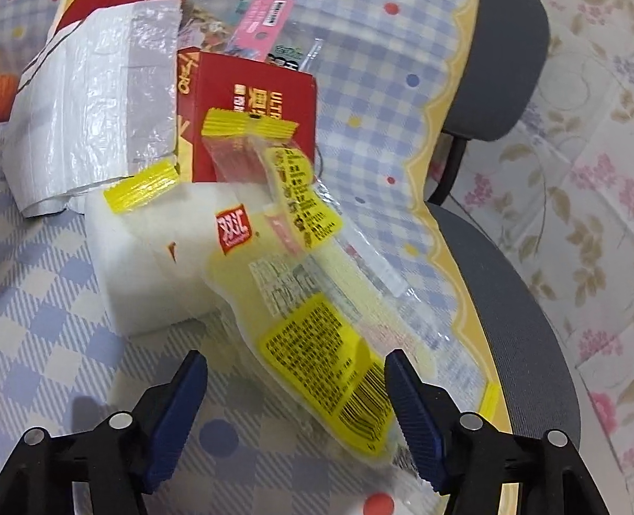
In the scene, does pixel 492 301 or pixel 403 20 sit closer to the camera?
pixel 492 301

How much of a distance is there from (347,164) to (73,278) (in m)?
0.282

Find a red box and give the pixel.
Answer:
[233,87]

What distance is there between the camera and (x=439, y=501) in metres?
0.111

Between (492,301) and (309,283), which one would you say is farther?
(492,301)

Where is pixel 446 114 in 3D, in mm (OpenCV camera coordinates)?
(149, -163, 321)

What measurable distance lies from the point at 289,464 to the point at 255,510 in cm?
2.4

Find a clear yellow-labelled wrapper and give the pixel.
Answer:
[318, 337]

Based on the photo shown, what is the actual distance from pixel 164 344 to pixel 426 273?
19.1 centimetres

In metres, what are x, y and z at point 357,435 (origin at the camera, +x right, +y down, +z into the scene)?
(0.017, 0.070, 0.114)

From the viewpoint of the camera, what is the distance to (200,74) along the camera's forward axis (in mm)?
152

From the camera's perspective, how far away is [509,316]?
23.3cm

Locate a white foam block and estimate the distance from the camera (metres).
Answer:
(156, 264), 0.110 metres

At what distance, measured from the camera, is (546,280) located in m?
0.386

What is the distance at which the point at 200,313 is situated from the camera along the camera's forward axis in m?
0.132

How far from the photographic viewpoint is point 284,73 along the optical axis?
0.601ft

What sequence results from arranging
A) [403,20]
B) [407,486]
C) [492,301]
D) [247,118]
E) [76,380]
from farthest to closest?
[403,20]
[492,301]
[247,118]
[407,486]
[76,380]

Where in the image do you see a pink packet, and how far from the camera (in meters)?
[266,23], 0.187 meters

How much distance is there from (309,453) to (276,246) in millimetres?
90

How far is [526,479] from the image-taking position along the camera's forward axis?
55 mm

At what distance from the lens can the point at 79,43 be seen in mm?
112
